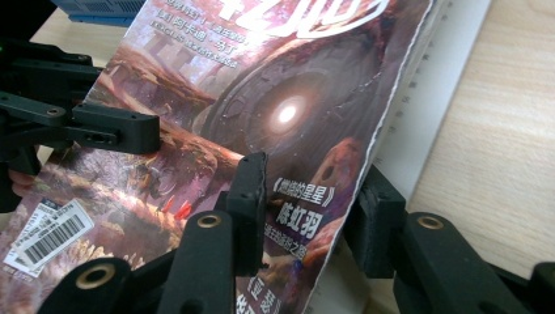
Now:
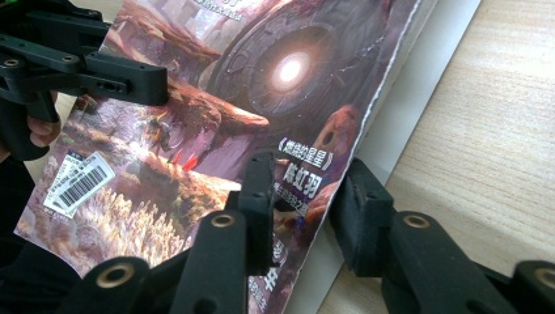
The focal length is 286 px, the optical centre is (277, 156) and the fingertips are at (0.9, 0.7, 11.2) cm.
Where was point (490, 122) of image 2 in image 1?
[492, 177]
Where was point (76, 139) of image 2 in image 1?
[53, 185]
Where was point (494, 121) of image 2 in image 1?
[496, 176]
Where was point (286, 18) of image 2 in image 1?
[282, 67]
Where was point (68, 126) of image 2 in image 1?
[45, 171]
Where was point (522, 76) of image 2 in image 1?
[518, 134]
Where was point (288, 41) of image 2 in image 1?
[285, 87]
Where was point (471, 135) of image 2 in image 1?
[476, 190]
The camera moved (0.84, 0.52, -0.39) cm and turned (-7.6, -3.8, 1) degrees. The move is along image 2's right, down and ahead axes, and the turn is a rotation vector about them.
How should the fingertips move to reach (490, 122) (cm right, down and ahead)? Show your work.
Same point in image 1: (492, 177)
Lens distortion: small
Without the rotation = (492, 177) rotated by (7.6, 3.8, -1) degrees = (523, 135)
Disparity in x = 523 − 490 = 33 px
Pixels from centre = 523 − 277 = 246 px
Depth = (focal length × move right − pixels from centre × move ahead) ÷ disparity = (286 × 0.84 − 246 × (-0.39)) ÷ 33 = (240.24 − (-95.94)) ÷ 33 = 336.18 ÷ 33 = 10.2 cm
Right of the camera = (x − centre x) × depth ÷ focal length = (490 − 277) × 10.2 ÷ 286 = 7.6 cm
Down from the camera = (y − centre y) × depth ÷ focal length = (122 − 156) × 10.2 ÷ 286 = -1.2 cm
From the fingertips = (right, down, depth) − fingertips = (7.6, -1.2, 10.2) − (0.9, 0.7, 11.2) = (6.7, -1.9, -1.0) cm
Between the fingers? no
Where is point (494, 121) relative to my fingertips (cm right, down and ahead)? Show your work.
Same point in image 1: (496, 176)
Lens distortion: small
Without the rotation = (496, 176) rotated by (7.6, 3.8, -1) degrees = (528, 134)
Disparity in x = 528 − 494 = 34 px
Pixels from centre = 528 − 277 = 251 px
Depth = (focal length × move right − pixels from centre × move ahead) ÷ disparity = (286 × 0.84 − 251 × (-0.39)) ÷ 34 = (240.24 − (-97.89)) ÷ 34 = 338.13 ÷ 34 = 9.9 cm
Right of the camera = (x − centre x) × depth ÷ focal length = (494 − 277) × 9.9 ÷ 286 = 7.5 cm
Down from the camera = (y − centre y) × depth ÷ focal length = (121 − 156) × 9.9 ÷ 286 = -1.2 cm
From the fingertips = (right, down, depth) − fingertips = (7.5, -1.2, 9.9) − (0.9, 0.7, 11.2) = (6.6, -1.9, -1.3) cm
Between the fingers? no
